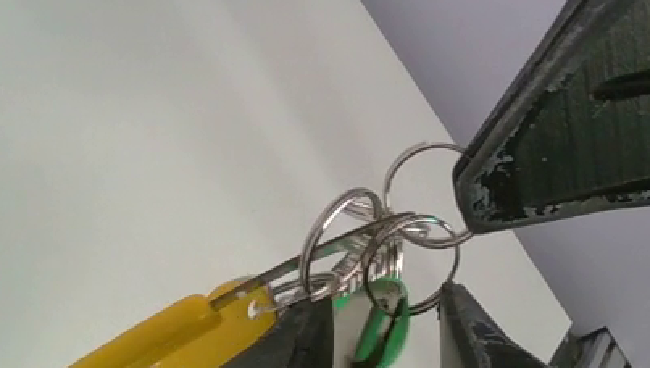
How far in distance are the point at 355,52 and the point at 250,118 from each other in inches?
8.47

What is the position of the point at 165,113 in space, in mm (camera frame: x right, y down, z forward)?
(-96, -42, 438)

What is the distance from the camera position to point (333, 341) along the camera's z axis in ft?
0.44

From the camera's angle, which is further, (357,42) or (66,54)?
(357,42)

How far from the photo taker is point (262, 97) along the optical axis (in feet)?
1.71

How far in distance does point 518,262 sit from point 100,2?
1.452ft

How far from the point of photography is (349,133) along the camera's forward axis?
0.58 meters

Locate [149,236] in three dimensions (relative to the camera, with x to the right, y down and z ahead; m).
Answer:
(-0.091, 0.028, 0.375)

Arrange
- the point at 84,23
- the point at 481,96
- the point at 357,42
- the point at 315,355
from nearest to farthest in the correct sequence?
the point at 315,355 → the point at 84,23 → the point at 357,42 → the point at 481,96

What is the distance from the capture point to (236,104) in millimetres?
496

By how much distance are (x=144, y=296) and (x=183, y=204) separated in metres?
0.07

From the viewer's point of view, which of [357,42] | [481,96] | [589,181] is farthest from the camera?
[481,96]

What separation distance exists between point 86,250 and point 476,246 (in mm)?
386

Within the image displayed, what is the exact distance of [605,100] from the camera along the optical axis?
12.8 cm

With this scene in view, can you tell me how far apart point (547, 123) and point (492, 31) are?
2.119 ft

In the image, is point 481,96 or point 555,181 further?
point 481,96

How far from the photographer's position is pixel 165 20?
1.617 ft

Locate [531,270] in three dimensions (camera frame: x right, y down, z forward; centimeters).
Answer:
(21.3, 8.9, 69.4)

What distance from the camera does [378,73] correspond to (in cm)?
68.9

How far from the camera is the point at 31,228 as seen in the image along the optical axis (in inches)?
13.00

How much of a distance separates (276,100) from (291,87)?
0.098ft

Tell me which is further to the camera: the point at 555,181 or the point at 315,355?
the point at 555,181

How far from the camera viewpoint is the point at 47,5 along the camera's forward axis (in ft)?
1.38
